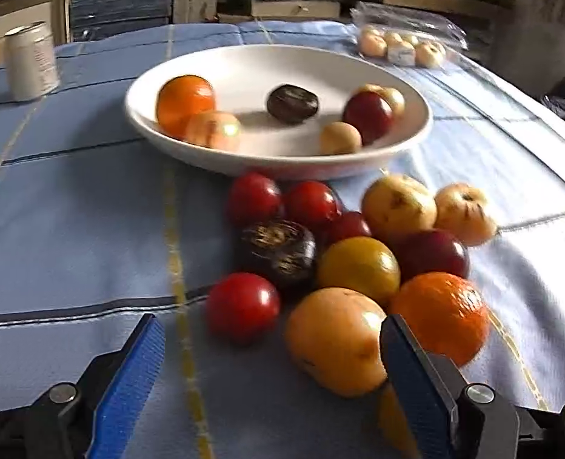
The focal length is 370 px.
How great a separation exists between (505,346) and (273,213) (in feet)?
0.483

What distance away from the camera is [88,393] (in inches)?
2.88

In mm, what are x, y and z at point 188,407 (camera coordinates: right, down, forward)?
(-38, 74, 138)

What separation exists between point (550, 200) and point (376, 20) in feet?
1.313

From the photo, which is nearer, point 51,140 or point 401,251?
point 401,251

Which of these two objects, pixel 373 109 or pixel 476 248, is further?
pixel 373 109

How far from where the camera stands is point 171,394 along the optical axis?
5.59 inches

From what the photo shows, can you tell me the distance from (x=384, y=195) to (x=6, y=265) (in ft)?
0.739

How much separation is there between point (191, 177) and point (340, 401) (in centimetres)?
17.6

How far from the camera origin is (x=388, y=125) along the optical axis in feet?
0.891

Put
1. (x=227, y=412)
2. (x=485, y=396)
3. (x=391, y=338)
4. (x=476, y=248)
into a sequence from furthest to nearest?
1. (x=476, y=248)
2. (x=227, y=412)
3. (x=391, y=338)
4. (x=485, y=396)

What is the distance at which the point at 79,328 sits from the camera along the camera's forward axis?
0.159 metres

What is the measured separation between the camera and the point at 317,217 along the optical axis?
0.202 metres

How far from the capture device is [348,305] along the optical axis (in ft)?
0.442

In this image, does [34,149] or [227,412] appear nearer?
[227,412]

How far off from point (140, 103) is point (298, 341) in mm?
236

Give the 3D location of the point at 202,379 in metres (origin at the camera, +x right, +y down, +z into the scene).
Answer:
(-0.034, 0.065, 0.149)

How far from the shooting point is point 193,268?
19.5 centimetres

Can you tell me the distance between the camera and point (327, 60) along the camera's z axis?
38.4 centimetres

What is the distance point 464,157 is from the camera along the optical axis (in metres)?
0.305

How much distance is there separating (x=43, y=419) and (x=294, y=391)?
4.23 inches

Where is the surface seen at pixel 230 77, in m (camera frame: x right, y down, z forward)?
(-0.054, -0.159, 0.367)

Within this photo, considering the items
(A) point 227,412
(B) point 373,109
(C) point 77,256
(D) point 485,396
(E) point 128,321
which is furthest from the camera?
(B) point 373,109
